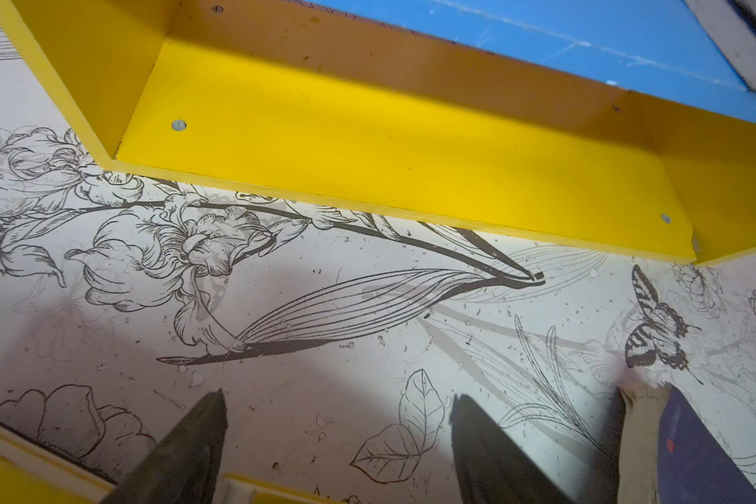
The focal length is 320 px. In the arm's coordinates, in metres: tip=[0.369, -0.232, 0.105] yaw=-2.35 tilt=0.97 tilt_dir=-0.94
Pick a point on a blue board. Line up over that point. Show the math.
Blue board: pixel (593, 18)
Where the gripper would land: (294, 413)
Error right in the image ≈ 0.100 m
Error up in the image ≈ 0.137 m
Image right, in the arm's axes = (cos(yaw), sin(yaw)) = (cos(-2.35), sin(-2.35)) = (-0.703, -0.711)
Image up, in the arm's axes = (-sin(yaw), cos(yaw)) = (0.711, -0.703)
Move = error right * image right + error up * image up = 0.100 * (-0.703, -0.711) + 0.137 * (0.711, -0.703) = (0.027, -0.167) m
New position = tip + move = (0.369, -0.232) + (0.027, -0.167) = (0.396, -0.399) m
Distance to move = sqrt(0.027^2 + (-0.167)^2) = 0.169 m
Lined up already (within 0.02 m)? 0.169 >= 0.02, so no
